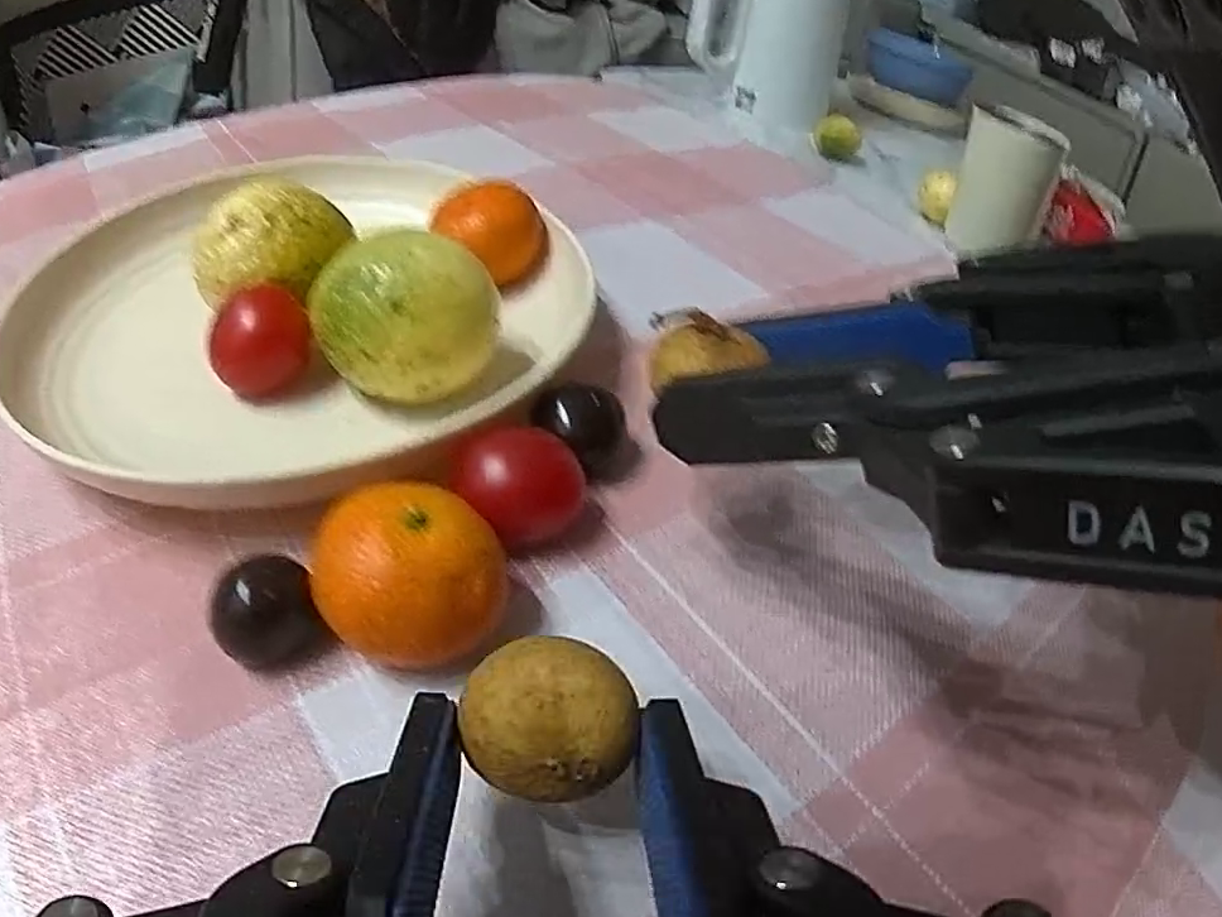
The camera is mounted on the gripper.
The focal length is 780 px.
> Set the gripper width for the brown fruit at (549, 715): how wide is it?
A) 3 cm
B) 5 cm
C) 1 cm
A) 3 cm
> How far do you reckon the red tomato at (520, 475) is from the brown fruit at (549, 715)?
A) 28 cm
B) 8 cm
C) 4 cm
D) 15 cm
B) 8 cm
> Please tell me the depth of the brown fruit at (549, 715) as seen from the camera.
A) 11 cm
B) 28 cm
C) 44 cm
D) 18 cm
A) 11 cm
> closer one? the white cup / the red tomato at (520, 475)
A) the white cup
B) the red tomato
B) the red tomato
